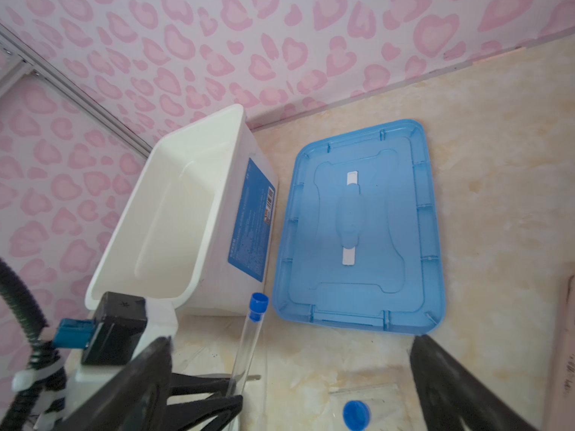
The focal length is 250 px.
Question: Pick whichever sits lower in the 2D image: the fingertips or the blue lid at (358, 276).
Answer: the fingertips

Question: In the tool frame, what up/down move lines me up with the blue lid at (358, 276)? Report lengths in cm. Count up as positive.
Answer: -16.6

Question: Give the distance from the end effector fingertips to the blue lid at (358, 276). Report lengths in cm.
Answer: 29.8

